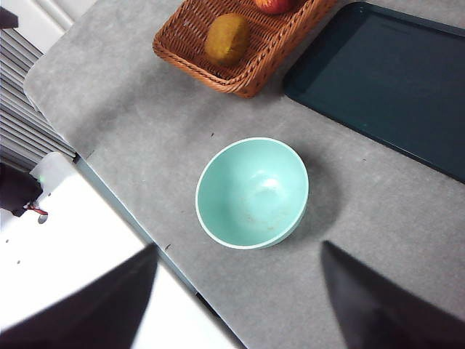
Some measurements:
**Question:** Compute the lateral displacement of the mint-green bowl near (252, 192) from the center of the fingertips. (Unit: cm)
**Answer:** 1.6 centimeters right

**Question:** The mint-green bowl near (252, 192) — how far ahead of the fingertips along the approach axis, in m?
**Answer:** 0.243 meters

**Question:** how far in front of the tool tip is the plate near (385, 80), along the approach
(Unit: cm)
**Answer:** 28.9 centimeters

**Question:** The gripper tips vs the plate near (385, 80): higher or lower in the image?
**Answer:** lower

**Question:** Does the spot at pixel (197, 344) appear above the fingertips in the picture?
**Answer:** no

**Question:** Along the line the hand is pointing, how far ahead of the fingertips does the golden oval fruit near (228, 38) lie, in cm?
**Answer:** 36.6 centimeters

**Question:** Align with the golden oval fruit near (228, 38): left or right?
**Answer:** left

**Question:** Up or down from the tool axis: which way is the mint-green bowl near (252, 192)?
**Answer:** down

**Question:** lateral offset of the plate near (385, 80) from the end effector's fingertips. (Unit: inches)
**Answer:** 6.7 inches right

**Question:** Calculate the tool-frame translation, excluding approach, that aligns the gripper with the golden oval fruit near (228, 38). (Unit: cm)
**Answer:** 1.3 centimeters left; 8.2 centimeters up

